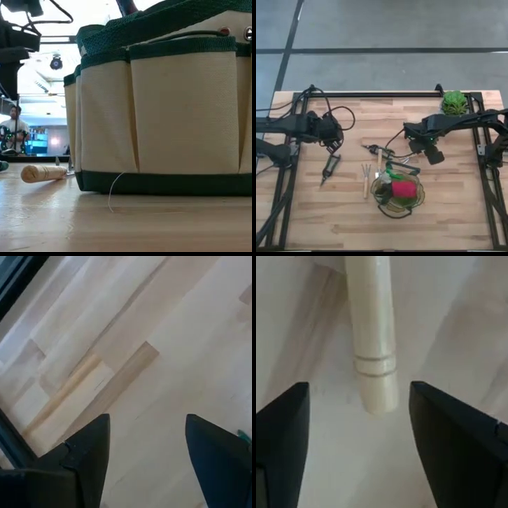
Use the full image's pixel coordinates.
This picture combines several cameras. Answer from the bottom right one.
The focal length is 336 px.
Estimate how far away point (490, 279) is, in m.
0.143
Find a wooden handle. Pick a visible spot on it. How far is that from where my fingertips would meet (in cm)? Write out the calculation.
Where the fingertips would meet: at (367, 399), depth ≈ 10.9 cm
Wooden handle: at (366, 293), depth ≈ 12.7 cm
Ahead = object depth - fingertip depth = 12.7 - 10.9 = 1.8 cm
Right of the fingertips ≈ 0.2 cm
Down from the fingertips ≈ -3.7 cm
Distance = √(ahead² + right² + down²) = √(1.8² + 0.2² + (-3.7)²) = 4.1 cm
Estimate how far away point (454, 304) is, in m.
0.146
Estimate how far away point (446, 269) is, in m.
0.141
